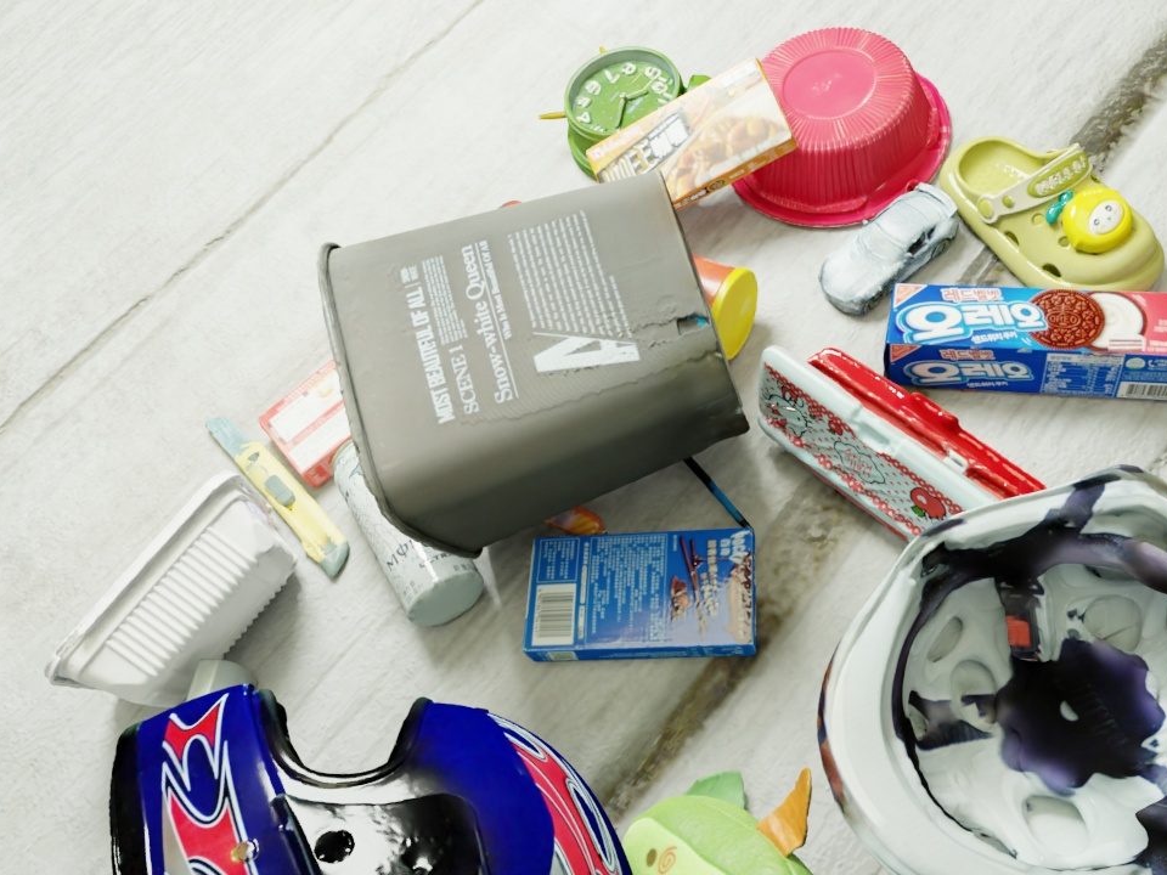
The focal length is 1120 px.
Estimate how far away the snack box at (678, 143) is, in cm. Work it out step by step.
Edge pixels: (598, 181), (772, 88)
Real size ≈ 15.4 cm
Apparent size = sqrt((772 - 598)^2 + (181 - 88)^2) = 197 px
Depth = focal length * real size / apparent size = 1120 * 15.4 / 197 = 87.6 cm
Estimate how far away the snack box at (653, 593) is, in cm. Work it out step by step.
Edge pixels: (528, 598), (755, 590)
Real size ≈ 15.6 cm
Apparent size = sqrt((755 - 528)^2 + (598 - 590)^2) = 227 px
Depth = focal length * real size / apparent size = 1120 * 15.6 / 227 = 77.0 cm
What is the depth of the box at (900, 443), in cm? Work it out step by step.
Edge pixels: (764, 350), (978, 507)
Real size ≈ 17.7 cm
Apparent size = sqrt((978 - 764)^2 + (507 - 350)^2) = 265 px
Depth = focal length * real size / apparent size = 1120 * 17.7 / 265 = 74.8 cm
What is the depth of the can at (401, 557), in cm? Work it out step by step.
Edge pixels: (349, 441), (449, 621)
Real size ≈ 14.9 cm
Apparent size = sqrt((449 - 349)^2 + (621 - 441)^2) = 206 px
Depth = focal length * real size / apparent size = 1120 * 14.9 / 206 = 81.0 cm
